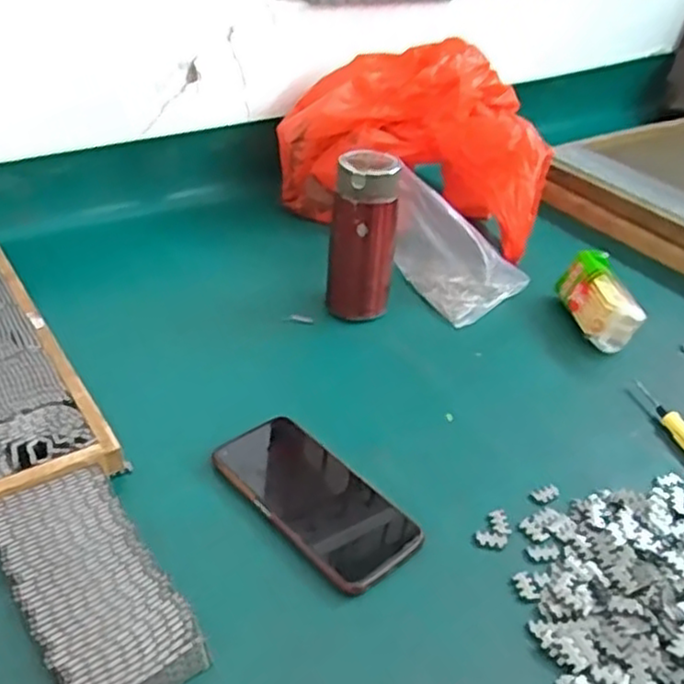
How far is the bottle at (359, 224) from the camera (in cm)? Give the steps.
Opposite edges: (370, 150), (354, 321)
Real size parallel to the image plane ≈ 17.1 cm
Size in pixels = √((370 - 354)² + (321 - 150)²) = 172 px
Focal length ≈ 720 px
Distance from the camera = focal length × real size / size in pixels = 720 × 17.1 / 172 = 71.6 cm
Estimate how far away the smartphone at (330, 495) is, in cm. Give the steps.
Opposite edges: (245, 432), (389, 572)
Real size parallel to the image plane ≈ 15.0 cm
Size in pixels = √((389 - 245)² + (572 - 432)²) = 201 px
Distance from the camera = focal length × real size / size in pixels = 720 × 15.0 / 201 = 53.7 cm
